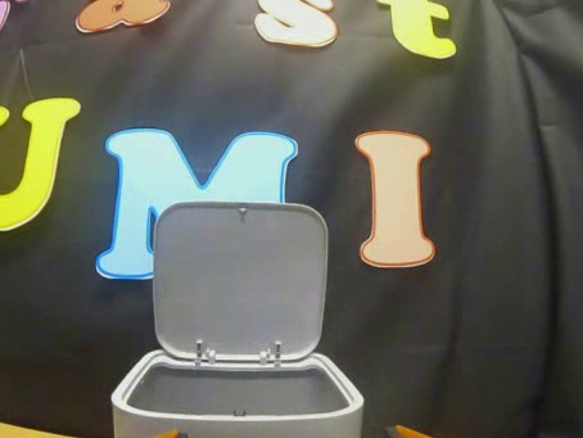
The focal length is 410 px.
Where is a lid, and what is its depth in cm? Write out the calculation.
Position in the image: (238, 248)
Endpoints: (153, 281), (325, 281)
Size in the image = 325 - 153 = 172 px
True size ≈ 19.2 cm
Depth = focal length × true size / size in the image = 410 × 19.2 / 172 = 45.8 cm
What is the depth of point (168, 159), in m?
0.692
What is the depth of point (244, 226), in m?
0.438
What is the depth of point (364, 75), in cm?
77.6
